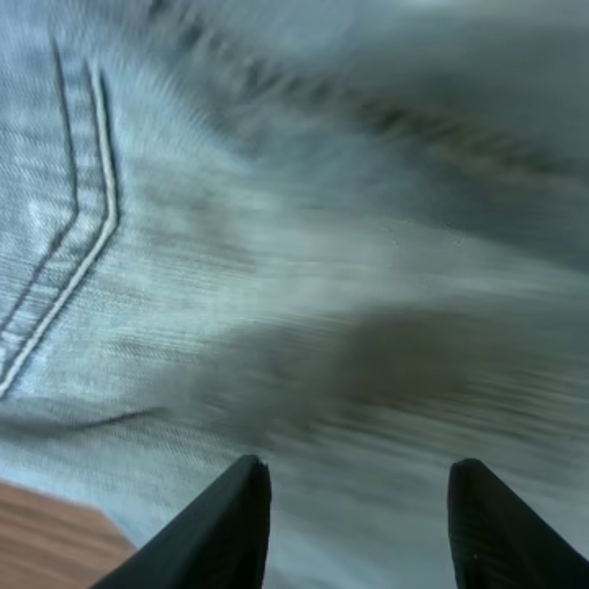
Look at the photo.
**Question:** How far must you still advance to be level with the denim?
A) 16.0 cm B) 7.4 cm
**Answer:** B

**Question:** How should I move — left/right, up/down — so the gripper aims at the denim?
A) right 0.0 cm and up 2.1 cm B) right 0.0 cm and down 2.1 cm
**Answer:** A

